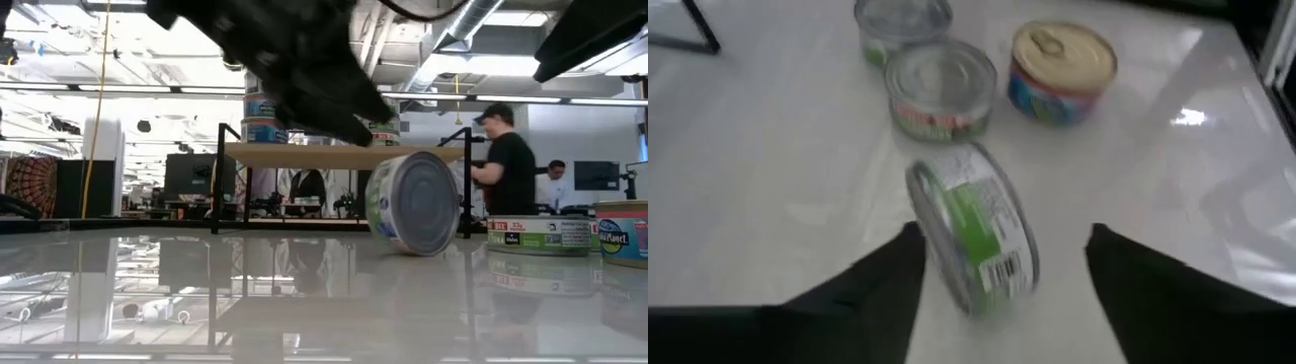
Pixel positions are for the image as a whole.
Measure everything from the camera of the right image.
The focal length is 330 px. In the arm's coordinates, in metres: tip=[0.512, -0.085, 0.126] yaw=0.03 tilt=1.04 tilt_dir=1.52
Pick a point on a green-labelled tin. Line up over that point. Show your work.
Green-labelled tin: pixel (974, 241)
Where the gripper would land: (992, 276)
Error right in the image: about -0.009 m
Error up in the image: about 0.009 m
Image right, in the arm's axes = (cos(yaw), sin(yaw)) = (cos(0.03), sin(0.03)) = (1.000, 0.030)
Image up, in the arm's axes = (-sin(yaw), cos(yaw)) = (-0.030, 1.000)
Move = error right * image right + error up * image up = -0.009 * (1.000, 0.030) + 0.009 * (-0.030, 1.000) = (-0.009, 0.009) m
Target = tip + move = (0.512, -0.085) + (-0.009, 0.009) = (0.503, -0.076) m
Distance to move = sqrt((-0.009)^2 + 0.009^2) = 0.013 m
Lined up before the move (within 0.02 m)? 0.013 < 0.02, so yes
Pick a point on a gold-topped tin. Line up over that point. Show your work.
Gold-topped tin: pixel (1063, 69)
Where the gripper would land: (992, 276)
Error right in the image: about 0.063 m
Error up in the image: about 0.172 m
Image right, in the arm's axes = (cos(yaw), sin(yaw)) = (cos(0.03), sin(0.03)) = (1.000, 0.030)
Image up, in the arm's axes = (-sin(yaw), cos(yaw)) = (-0.030, 1.000)
Move = error right * image right + error up * image up = 0.063 * (1.000, 0.030) + 0.172 * (-0.030, 1.000) = (0.058, 0.174) m
Target = tip + move = (0.512, -0.085) + (0.058, 0.174) = (0.570, 0.089) m
Distance to move = sqrt(0.058^2 + 0.174^2) = 0.183 m
Lined up before the move (within 0.02 m)? 0.183 >= 0.02, so no
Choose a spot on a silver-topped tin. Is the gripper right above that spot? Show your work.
Silver-topped tin: pixel (942, 90)
Where the gripper would land: (992, 276)
Error right in the image: about -0.029 m
Error up in the image: about 0.150 m
Image right, in the arm's axes = (cos(yaw), sin(yaw)) = (cos(0.03), sin(0.03)) = (1.000, 0.030)
Image up, in the arm's axes = (-sin(yaw), cos(yaw)) = (-0.030, 1.000)
Move = error right * image right + error up * image up = -0.029 * (1.000, 0.030) + 0.150 * (-0.030, 1.000) = (-0.034, 0.149) m
Target = tip + move = (0.512, -0.085) + (-0.034, 0.149) = (0.478, 0.064) m
Distance to move = sqrt((-0.034)^2 + 0.149^2) = 0.153 m
Lined up (within 0.02 m)? 0.153 >= 0.02, so no
